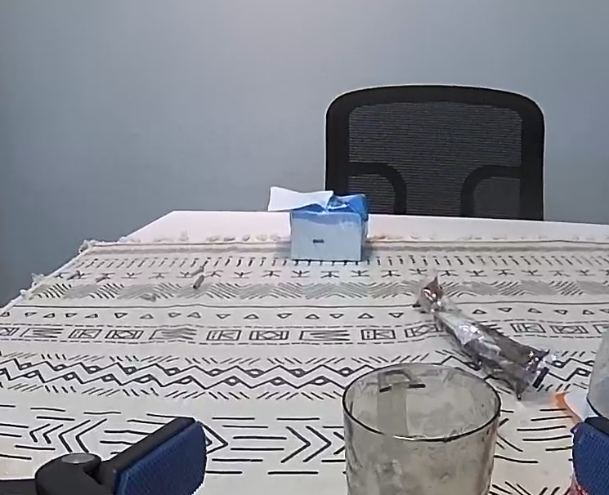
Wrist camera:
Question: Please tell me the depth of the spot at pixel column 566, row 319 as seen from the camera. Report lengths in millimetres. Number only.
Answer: 624

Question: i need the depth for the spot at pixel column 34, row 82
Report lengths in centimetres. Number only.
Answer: 206.8

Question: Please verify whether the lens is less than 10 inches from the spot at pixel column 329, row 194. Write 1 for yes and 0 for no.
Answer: 0

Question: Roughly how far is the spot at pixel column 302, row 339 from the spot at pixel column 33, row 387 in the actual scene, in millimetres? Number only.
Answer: 269

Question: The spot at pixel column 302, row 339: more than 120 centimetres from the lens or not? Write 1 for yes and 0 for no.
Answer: 0

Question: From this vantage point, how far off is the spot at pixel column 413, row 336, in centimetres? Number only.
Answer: 59.6

